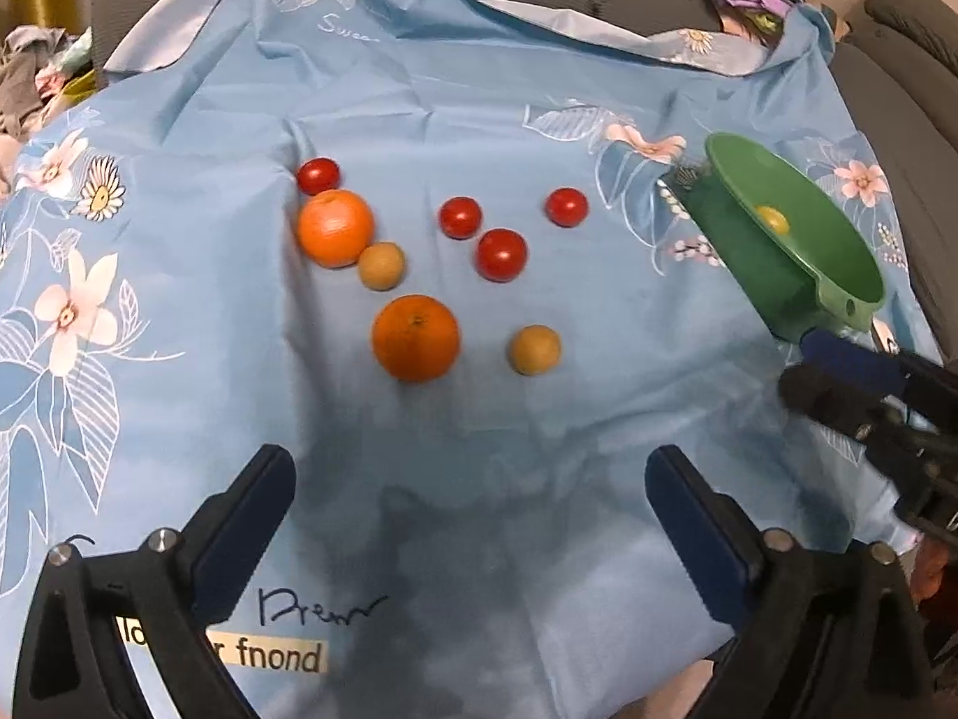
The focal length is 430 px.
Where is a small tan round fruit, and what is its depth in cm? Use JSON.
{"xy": [534, 349], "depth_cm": 21.3}
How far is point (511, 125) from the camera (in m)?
0.331
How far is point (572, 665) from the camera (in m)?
0.139
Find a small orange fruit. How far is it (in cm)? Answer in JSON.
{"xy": [336, 219], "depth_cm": 21.9}
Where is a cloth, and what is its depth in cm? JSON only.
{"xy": [468, 585], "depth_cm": 14.2}
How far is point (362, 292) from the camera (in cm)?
23.4
